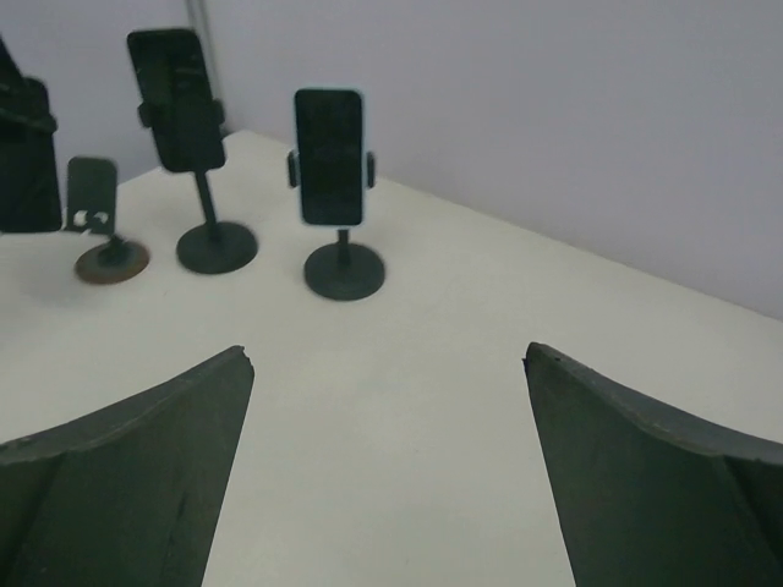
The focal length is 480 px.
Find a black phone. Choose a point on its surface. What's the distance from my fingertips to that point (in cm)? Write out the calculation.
Where the fingertips would meet: at (388, 356), depth ≈ 14.9 cm
Black phone: at (180, 110), depth ≈ 53.0 cm
Ahead = object depth - fingertip depth = 53.0 - 14.9 = 38.1 cm
Right of the fingertips ≈ -23.6 cm
Down from the fingertips ≈ -22.9 cm
Distance = sqrt(ahead^2 + right^2 + down^2) = sqrt(38.1^2 + (-23.6)^2 + (-22.9)^2) = 50.3 cm
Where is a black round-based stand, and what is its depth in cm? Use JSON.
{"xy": [344, 272], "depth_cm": 63.7}
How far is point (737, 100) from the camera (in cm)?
53.1
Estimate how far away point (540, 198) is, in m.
0.728
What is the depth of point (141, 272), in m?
0.644
